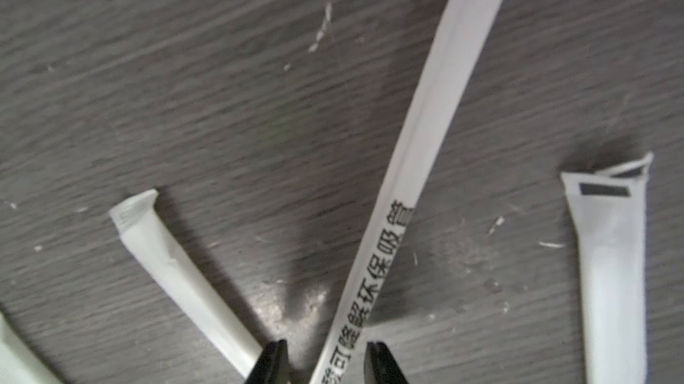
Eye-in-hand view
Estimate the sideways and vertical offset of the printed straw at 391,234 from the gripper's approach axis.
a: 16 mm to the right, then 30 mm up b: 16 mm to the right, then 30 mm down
a
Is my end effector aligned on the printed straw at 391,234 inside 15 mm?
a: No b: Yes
a
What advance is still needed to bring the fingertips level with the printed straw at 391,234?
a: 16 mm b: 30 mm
a
